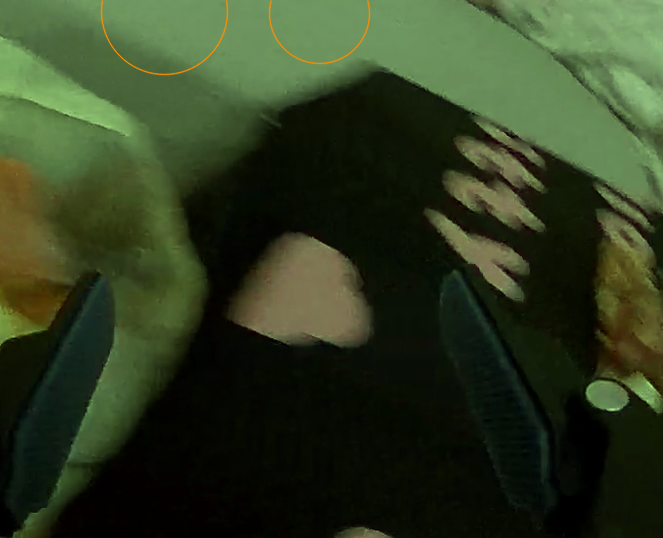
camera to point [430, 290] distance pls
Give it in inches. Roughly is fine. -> 13 inches
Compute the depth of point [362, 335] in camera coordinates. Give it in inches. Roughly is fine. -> 11 inches
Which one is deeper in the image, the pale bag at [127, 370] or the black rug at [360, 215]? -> the black rug
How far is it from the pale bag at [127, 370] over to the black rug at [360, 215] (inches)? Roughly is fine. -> 7 inches
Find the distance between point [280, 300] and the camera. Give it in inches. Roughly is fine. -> 11 inches
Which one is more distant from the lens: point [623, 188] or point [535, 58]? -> point [535, 58]
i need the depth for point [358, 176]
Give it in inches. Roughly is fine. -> 15 inches
